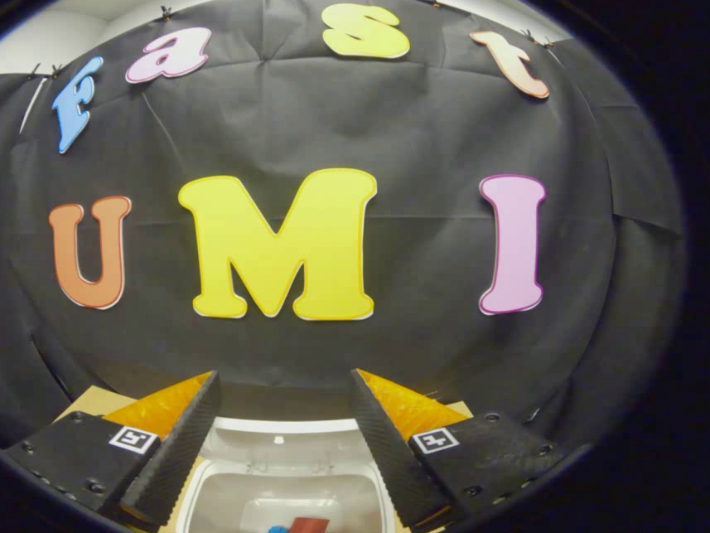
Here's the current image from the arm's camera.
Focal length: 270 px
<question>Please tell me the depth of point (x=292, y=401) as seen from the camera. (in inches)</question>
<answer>The depth is 19.2 inches.</answer>
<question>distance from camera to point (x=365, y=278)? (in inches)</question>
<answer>Its depth is about 17.9 inches.</answer>
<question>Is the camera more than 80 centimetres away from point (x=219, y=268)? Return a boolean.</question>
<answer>false</answer>
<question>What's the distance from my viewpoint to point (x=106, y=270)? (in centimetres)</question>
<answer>Roughly 37.7 centimetres.</answer>
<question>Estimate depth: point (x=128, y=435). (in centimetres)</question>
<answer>4.5 centimetres, roughly.</answer>
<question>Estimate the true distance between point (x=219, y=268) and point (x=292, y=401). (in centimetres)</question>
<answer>Roughly 35.5 centimetres in a straight line.</answer>
